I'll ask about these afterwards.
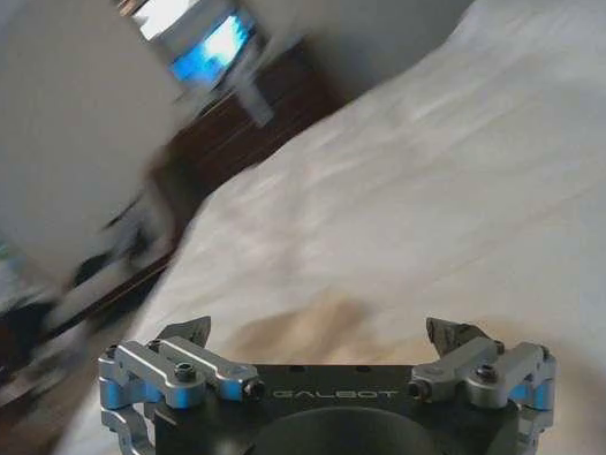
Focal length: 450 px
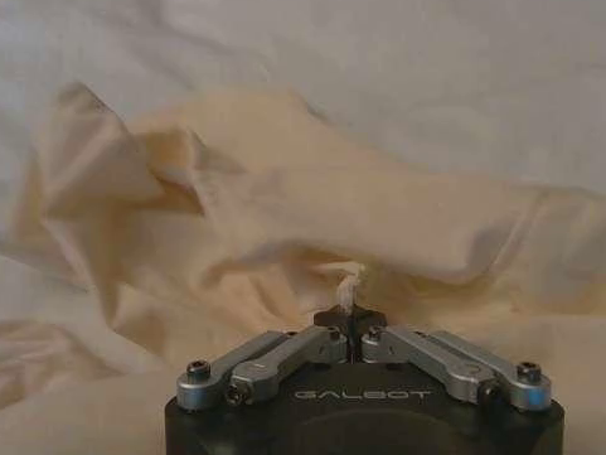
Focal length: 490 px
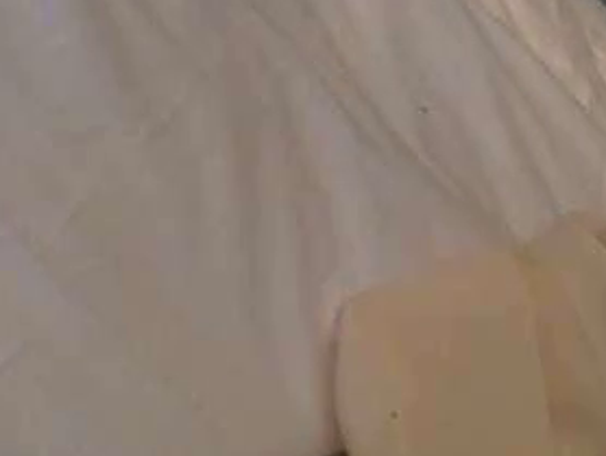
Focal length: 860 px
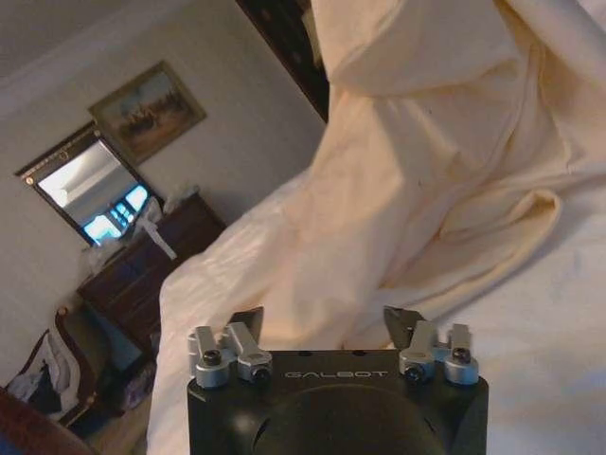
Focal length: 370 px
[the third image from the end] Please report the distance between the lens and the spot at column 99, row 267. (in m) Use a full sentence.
Measured from the camera, the spot at column 99, row 267 is 0.27 meters away.

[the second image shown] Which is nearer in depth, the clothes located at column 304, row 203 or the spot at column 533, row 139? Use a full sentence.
The clothes located at column 304, row 203 and the spot at column 533, row 139 differ in depth, and the closer of them is the clothes located at column 304, row 203.

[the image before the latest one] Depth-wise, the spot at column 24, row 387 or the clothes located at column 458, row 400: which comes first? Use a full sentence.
Weighing the spot at column 24, row 387 against the clothes located at column 458, row 400 for camera distance, the nearer is the spot at column 24, row 387.

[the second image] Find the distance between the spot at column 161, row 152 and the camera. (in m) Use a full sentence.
In camera coordinates, the spot at column 161, row 152 has a depth of 0.31 meters.

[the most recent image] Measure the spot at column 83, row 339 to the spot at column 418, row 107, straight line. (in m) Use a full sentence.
The Euclidean distance from the spot at column 83, row 339 to the spot at column 418, row 107 measures 3.05 meters.

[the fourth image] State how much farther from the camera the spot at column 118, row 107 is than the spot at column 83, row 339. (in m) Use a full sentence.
The depth gap between the spot at column 83, row 339 and the farther spot at column 118, row 107 is 0.60 meters.

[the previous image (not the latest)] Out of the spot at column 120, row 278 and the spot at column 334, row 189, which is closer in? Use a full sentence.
From the camera's viewpoint, the closer of the spot at column 120, row 278 and the spot at column 334, row 189 is the spot at column 120, row 278.

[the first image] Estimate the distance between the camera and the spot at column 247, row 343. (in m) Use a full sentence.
The estimated depth of the spot at column 247, row 343 from the camera is 0.53 meters.

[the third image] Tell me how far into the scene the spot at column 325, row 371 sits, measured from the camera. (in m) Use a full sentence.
Measured from the camera, the spot at column 325, row 371 is 0.22 meters away.

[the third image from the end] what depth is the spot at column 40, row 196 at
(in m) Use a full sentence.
The distance between the camera and the spot at column 40, row 196 comes out to 0.29 meters.

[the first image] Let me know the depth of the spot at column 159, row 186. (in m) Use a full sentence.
The camera sees the spot at column 159, row 186 at a depth of 3.06 meters.

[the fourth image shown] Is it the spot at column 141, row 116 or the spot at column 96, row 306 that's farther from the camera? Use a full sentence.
Between the spot at column 141, row 116 and the spot at column 96, row 306, the object deeper in the scene is the spot at column 141, row 116.

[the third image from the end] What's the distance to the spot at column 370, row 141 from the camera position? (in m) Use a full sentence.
The distance between the lens and the spot at column 370, row 141 is 0.35 meters.

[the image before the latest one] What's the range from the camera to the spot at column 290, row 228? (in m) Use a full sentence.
The distance between the camera and the spot at column 290, row 228 comes out to 0.25 meters.

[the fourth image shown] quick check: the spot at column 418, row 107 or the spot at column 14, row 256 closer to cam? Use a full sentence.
Of the spot at column 418, row 107 and the spot at column 14, row 256, the camera is closer to the spot at column 418, row 107.

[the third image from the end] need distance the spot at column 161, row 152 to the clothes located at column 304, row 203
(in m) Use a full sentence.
The distance from the spot at column 161, row 152 to the clothes located at column 304, row 203 is 0.11 meters.

